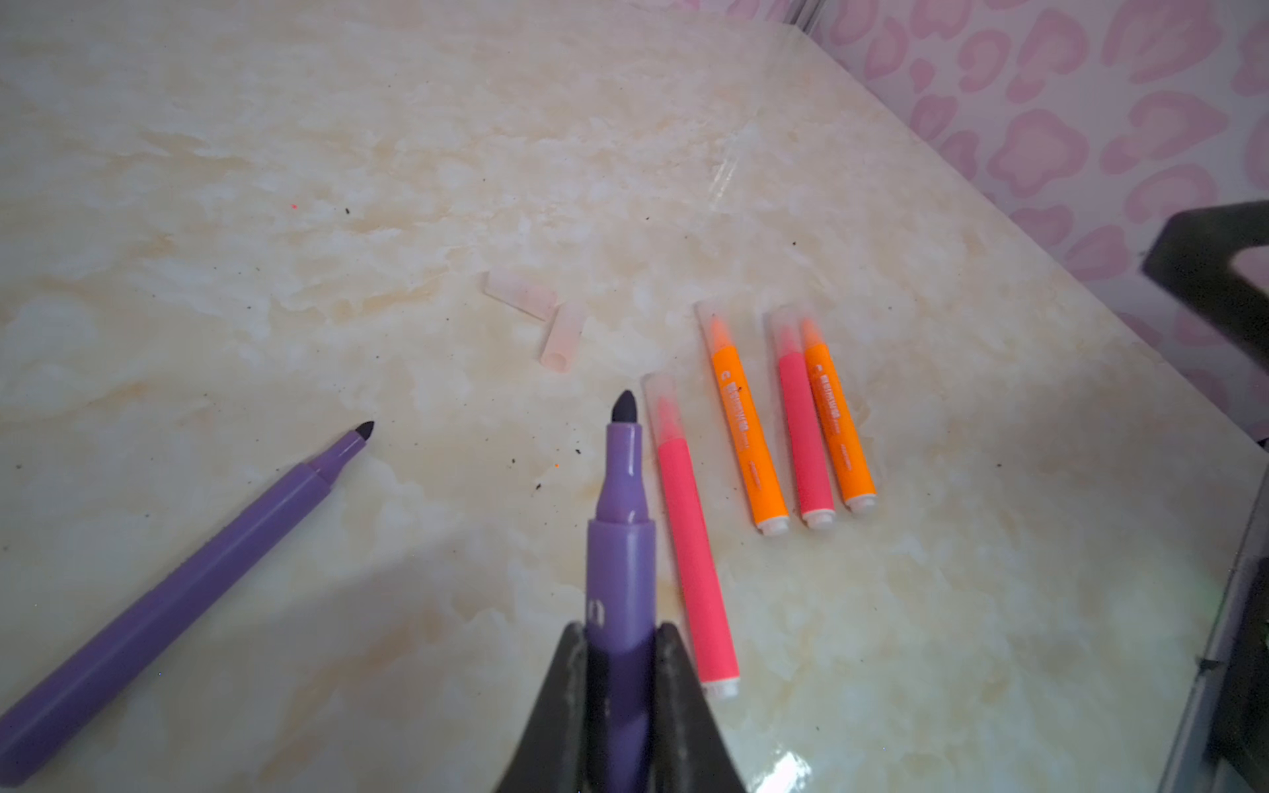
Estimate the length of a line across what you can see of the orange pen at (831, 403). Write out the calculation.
True size ≈ 13.5 cm
Opposite edges: (802, 307), (865, 513)
Apparent size = √((865 − 802)² + (513 − 307)²) = 215 px
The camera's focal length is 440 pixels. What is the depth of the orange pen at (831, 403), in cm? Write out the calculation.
Depth = focal length × true size ÷ apparent size = 440 × 13.5 ÷ 215 = 27.6 cm
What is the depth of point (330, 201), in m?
0.240
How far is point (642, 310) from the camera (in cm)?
26.6
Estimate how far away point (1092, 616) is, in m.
0.248
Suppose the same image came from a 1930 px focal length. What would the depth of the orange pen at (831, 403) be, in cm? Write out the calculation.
Depth = focal length × true size ÷ apparent size = 1930 × 13.5 ÷ 215 = 121.2 cm
